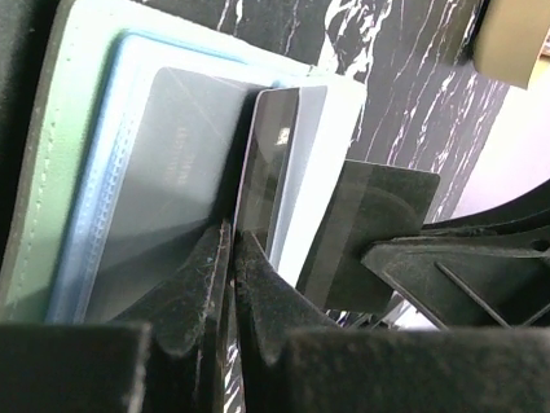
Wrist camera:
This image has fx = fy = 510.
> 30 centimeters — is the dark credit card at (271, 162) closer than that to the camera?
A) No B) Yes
B) Yes
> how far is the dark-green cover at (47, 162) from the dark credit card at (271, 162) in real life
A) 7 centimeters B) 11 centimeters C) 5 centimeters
A) 7 centimeters
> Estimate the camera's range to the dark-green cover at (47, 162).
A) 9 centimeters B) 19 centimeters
A) 9 centimeters
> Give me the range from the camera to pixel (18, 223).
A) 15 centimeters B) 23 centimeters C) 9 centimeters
C) 9 centimeters
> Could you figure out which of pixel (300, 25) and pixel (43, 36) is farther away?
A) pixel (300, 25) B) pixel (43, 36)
A) pixel (300, 25)
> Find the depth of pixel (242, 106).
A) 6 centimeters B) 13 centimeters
B) 13 centimeters
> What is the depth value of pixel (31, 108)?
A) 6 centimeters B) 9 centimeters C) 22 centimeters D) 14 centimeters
B) 9 centimeters
